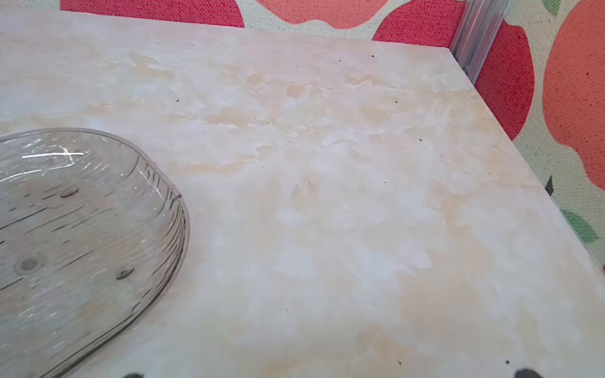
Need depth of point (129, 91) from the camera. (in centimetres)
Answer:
approximately 30.1 cm
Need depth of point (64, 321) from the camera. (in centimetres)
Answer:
approximately 17.9 cm
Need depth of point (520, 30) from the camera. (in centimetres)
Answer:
approximately 38.4 cm
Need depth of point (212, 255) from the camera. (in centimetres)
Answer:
approximately 21.1 cm
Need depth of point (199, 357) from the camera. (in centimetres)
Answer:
approximately 17.6 cm
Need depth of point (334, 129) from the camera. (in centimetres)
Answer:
approximately 30.0 cm
